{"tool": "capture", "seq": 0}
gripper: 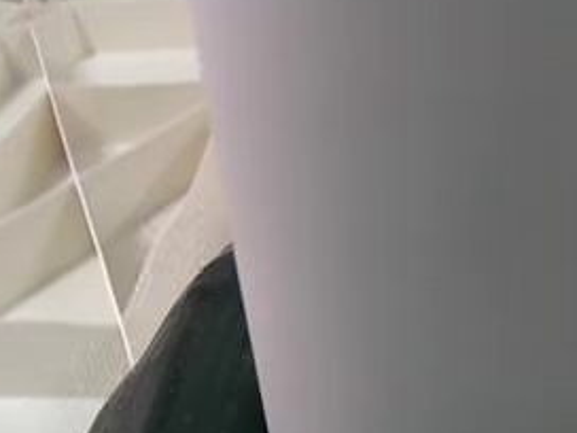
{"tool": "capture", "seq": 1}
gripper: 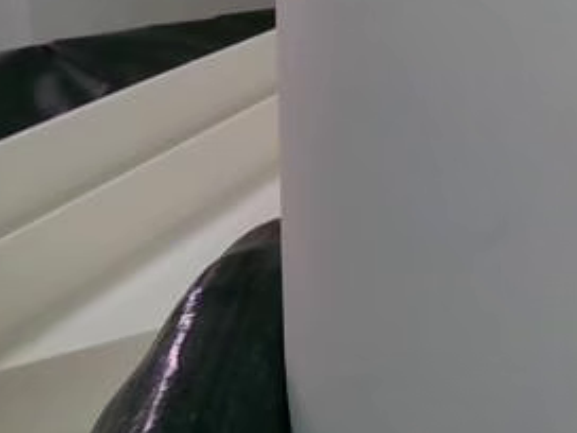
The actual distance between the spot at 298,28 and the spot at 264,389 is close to 2.7 cm.
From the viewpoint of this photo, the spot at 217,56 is 42.6 cm away.
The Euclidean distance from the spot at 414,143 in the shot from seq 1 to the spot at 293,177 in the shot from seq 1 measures 1.2 cm.
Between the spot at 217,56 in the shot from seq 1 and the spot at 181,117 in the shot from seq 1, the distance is 4.8 cm.
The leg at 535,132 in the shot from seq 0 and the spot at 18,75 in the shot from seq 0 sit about 50.4 cm from each other.
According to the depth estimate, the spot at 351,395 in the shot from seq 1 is 6.2 cm from the camera.
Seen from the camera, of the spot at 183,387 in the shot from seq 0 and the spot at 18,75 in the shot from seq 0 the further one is the spot at 18,75 in the shot from seq 0.
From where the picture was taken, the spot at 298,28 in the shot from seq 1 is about 6.4 cm away.
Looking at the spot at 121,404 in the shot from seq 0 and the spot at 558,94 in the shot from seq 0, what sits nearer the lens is the spot at 558,94 in the shot from seq 0.
